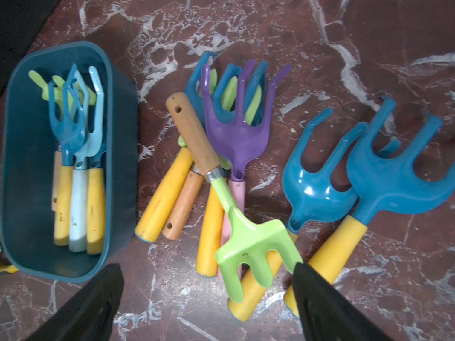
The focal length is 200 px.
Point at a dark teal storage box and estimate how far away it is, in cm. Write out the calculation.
Location: (30, 143)
Endpoints: (2, 159), (136, 163)
Apparent span = sqrt((136 - 2)**2 + (163 - 159)**2) = 134 px
Actual span ~ 16.7 cm
Distance = focal length * actual span / apparent span = 200 * 16.7 / 134 = 24.9 cm
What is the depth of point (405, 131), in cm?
19.2
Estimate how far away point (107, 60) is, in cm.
21.1
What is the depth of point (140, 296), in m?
0.263
